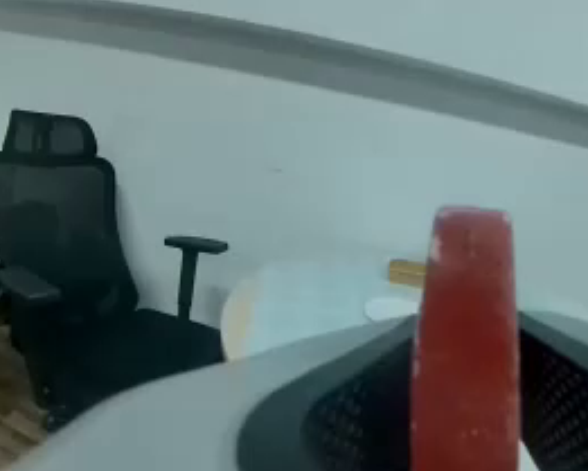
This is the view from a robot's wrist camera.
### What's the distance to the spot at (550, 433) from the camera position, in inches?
3.1 inches.

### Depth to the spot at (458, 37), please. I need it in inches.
About 39.4 inches.

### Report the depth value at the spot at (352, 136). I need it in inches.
The camera is 52.2 inches from the spot at (352, 136).

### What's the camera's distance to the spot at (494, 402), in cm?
About 7.8 centimetres.

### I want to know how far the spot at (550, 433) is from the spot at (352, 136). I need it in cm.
About 133.7 centimetres.

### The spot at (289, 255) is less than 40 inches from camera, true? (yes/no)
no

